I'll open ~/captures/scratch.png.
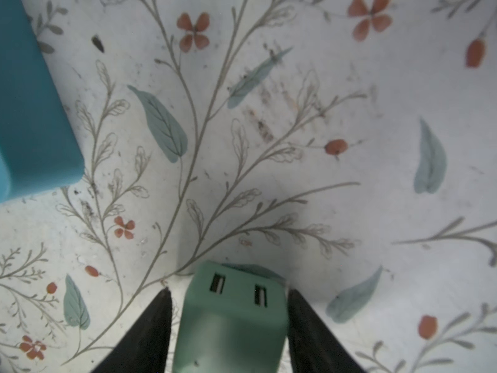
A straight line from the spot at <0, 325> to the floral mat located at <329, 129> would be 21.9 cm long.
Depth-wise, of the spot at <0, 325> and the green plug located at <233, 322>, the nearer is the green plug located at <233, 322>.
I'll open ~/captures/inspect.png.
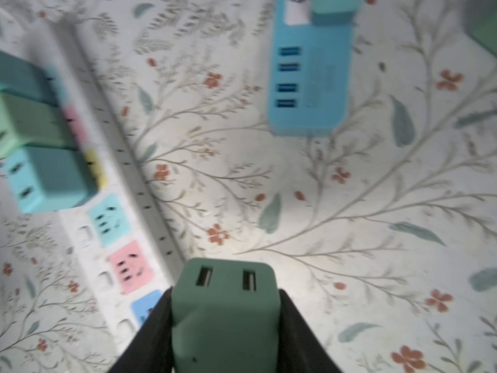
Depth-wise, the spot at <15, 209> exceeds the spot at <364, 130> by 5.9 cm.
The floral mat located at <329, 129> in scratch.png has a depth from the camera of 8.3 cm.
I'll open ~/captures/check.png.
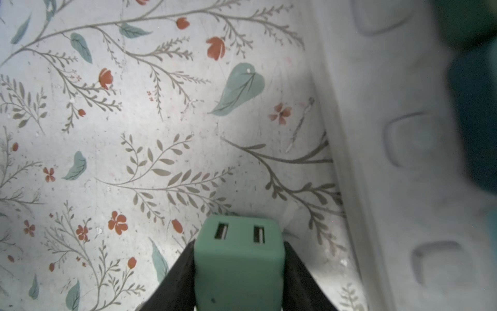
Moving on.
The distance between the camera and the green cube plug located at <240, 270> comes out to 7.4 cm.
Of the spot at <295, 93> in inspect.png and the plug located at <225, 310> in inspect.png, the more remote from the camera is the spot at <295, 93> in inspect.png.
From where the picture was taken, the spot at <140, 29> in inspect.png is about 18.5 cm away.
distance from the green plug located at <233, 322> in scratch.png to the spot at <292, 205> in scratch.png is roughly 4.8 cm
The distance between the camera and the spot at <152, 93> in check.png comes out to 10.9 cm.
